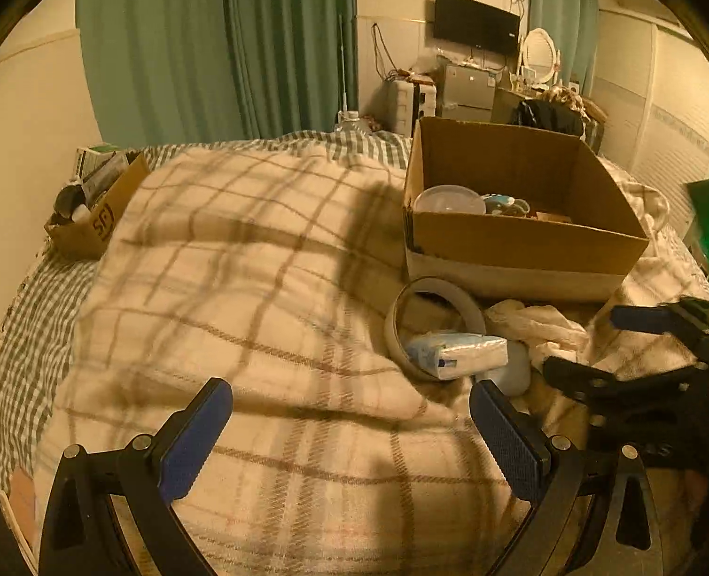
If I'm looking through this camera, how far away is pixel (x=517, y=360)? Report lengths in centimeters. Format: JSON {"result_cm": 19.6}
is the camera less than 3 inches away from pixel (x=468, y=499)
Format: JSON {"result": false}
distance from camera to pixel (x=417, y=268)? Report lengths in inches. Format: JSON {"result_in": 9.2}
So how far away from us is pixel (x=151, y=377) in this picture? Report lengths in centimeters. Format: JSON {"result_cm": 12.0}
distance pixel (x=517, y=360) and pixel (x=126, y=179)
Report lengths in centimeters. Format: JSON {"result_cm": 60.7}
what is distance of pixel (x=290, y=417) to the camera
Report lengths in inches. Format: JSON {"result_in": 5.1}
